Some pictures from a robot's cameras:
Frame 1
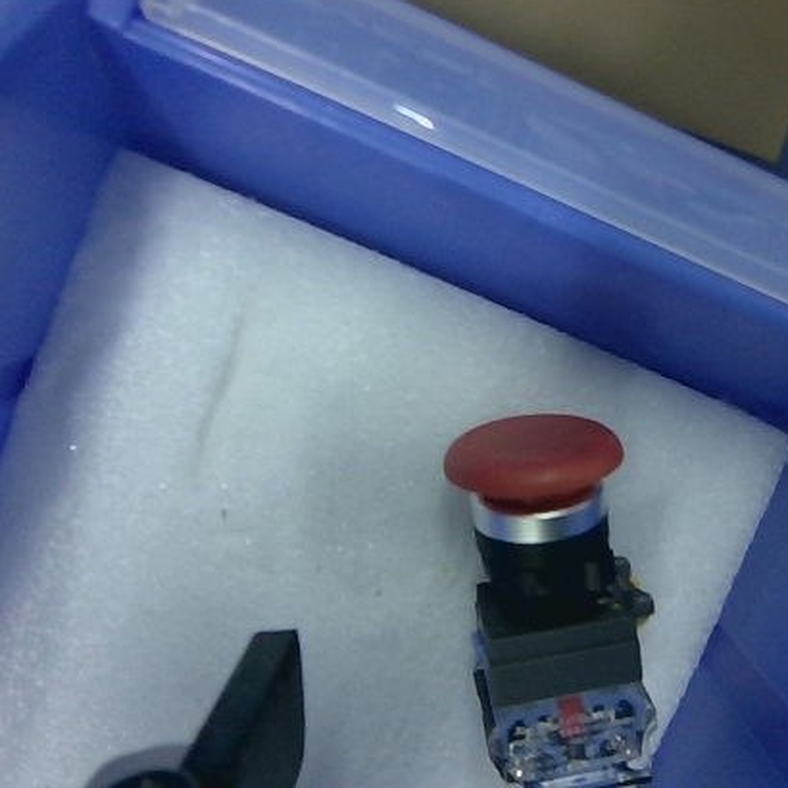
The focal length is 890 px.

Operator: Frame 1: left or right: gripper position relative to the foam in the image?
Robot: right
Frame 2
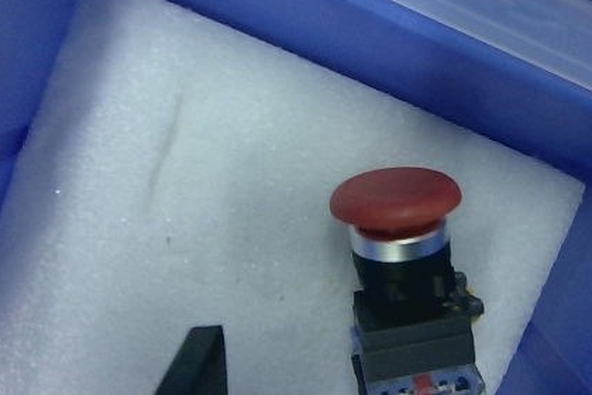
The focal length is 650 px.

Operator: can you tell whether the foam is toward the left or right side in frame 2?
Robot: left
